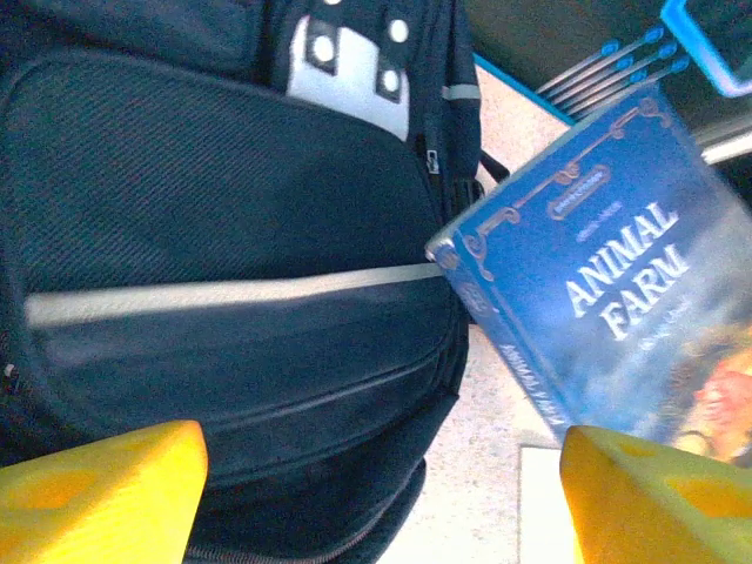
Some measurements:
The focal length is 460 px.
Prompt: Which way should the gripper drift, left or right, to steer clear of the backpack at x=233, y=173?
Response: Right.

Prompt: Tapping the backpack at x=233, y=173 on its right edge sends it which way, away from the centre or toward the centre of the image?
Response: Away from the centre.

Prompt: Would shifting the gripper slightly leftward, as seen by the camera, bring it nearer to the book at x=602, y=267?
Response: No.

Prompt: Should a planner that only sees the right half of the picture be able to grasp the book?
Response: Yes.

